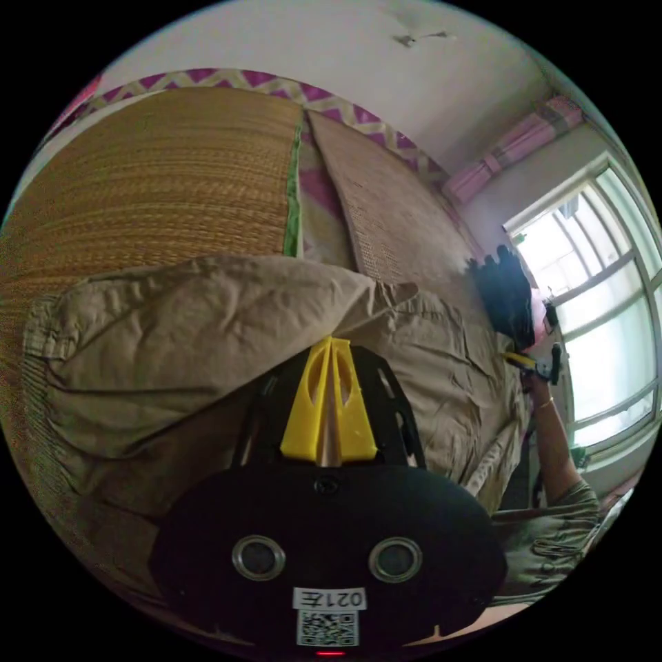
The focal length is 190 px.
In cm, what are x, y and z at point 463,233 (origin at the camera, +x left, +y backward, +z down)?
(-85.3, -102.7, -69.1)

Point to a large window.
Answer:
(606, 316)

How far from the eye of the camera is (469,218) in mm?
1380

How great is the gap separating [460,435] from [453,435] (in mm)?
25

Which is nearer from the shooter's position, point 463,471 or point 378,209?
point 463,471

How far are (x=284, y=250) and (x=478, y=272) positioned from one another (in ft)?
2.582

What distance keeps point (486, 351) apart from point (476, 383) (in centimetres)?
15.3

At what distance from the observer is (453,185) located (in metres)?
1.290

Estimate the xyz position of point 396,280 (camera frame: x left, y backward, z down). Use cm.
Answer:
(-10.1, -30.4, -9.3)

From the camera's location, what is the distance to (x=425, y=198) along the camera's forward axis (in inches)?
31.46

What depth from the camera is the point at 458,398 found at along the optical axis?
10.46 inches

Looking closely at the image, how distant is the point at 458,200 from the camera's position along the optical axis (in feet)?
4.514

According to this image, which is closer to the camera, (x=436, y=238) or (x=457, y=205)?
(x=436, y=238)

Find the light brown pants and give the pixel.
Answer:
[179, 345]

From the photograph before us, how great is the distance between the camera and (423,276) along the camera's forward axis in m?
0.371

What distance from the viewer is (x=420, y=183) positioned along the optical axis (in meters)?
0.991

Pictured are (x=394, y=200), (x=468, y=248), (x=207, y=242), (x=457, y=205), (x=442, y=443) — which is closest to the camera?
(x=207, y=242)

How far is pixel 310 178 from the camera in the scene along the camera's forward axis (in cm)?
30.7

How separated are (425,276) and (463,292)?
0.215 meters

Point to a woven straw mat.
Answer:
(151, 172)
